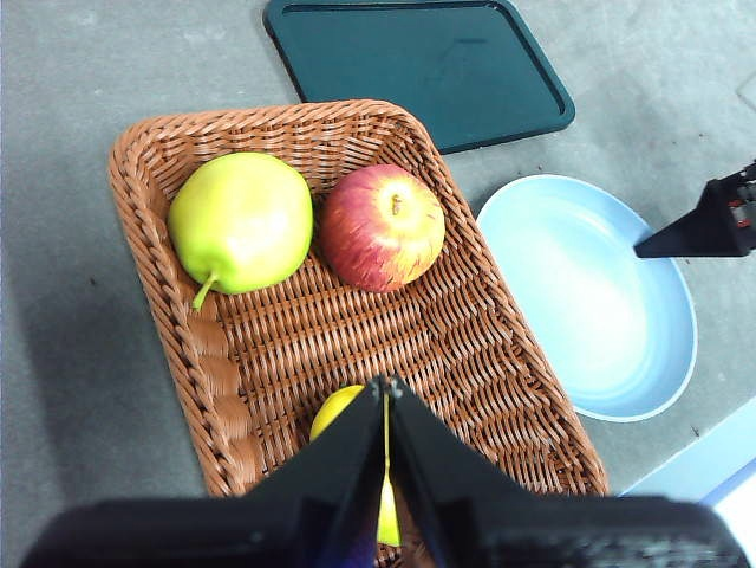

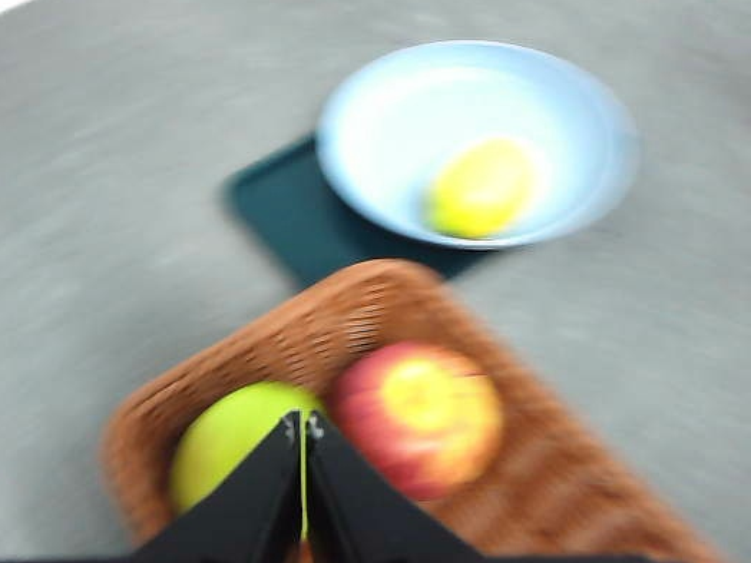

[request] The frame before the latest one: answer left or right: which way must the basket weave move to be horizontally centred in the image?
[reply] right
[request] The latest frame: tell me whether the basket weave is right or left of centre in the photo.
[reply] right
